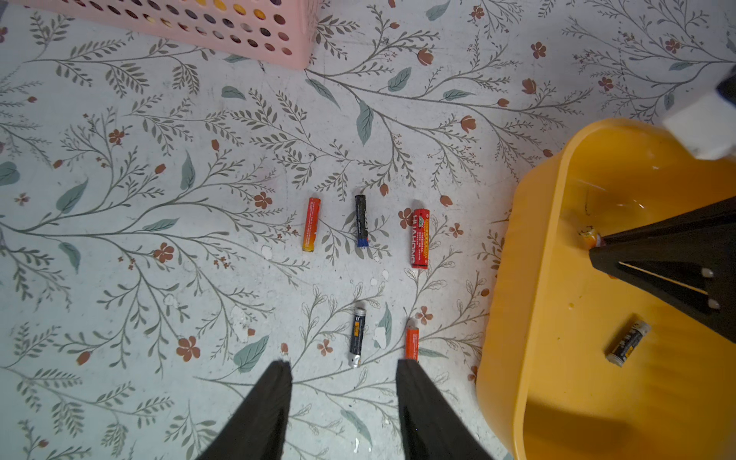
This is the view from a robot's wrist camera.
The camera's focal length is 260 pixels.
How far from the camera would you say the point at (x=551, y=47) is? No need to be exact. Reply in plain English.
10 inches or so.

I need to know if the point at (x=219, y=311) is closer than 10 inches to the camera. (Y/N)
Y

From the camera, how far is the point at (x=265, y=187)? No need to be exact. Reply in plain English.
About 9 inches.

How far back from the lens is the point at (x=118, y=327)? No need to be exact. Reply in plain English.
Roughly 8 inches.

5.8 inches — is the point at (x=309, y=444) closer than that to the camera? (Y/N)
N

